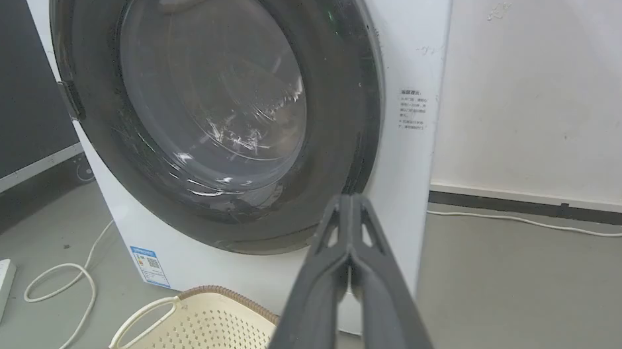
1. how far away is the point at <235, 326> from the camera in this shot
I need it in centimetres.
58.2 centimetres
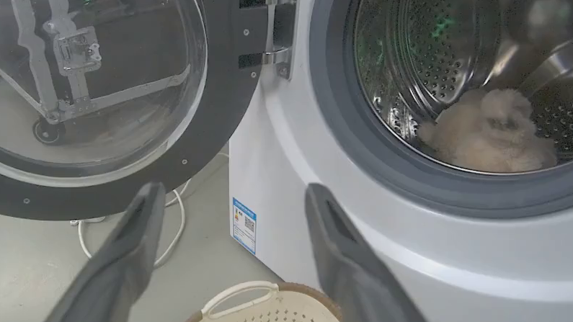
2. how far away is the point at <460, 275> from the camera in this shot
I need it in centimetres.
42.2 centimetres
